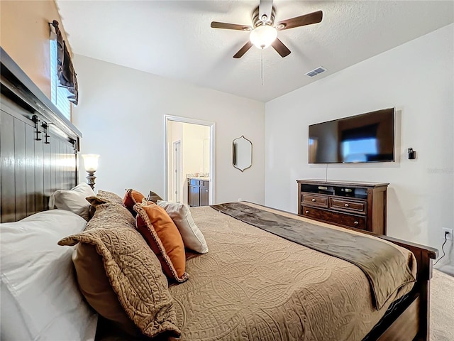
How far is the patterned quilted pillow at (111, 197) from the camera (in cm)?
153.6
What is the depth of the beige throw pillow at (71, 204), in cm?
119.0
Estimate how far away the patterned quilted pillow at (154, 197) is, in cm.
194.1
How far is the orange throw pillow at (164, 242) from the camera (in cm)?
95.6
